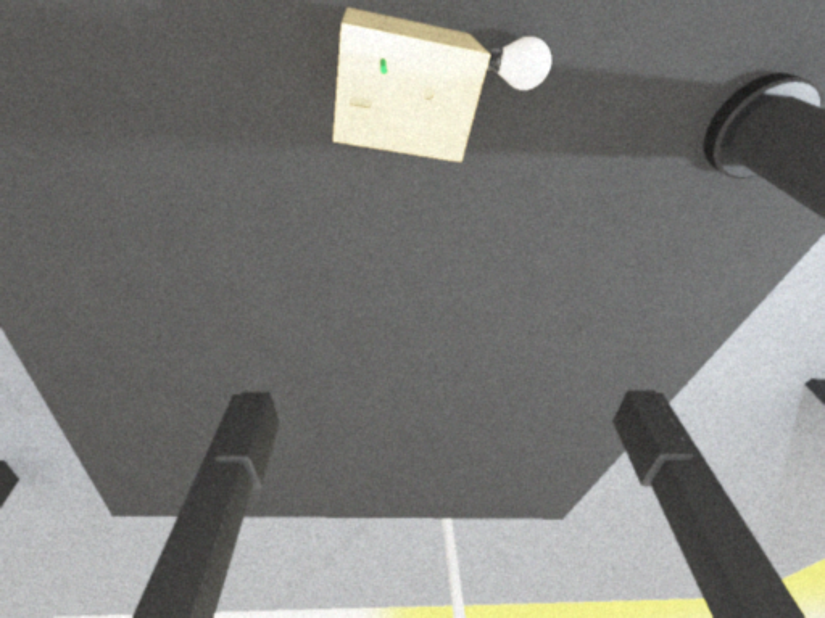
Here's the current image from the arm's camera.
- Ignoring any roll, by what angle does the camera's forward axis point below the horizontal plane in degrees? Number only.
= 49
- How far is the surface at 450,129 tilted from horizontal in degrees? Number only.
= 0
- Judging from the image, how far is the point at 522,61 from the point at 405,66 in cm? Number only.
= 10
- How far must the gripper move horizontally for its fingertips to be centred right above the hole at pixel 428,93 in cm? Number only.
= 2
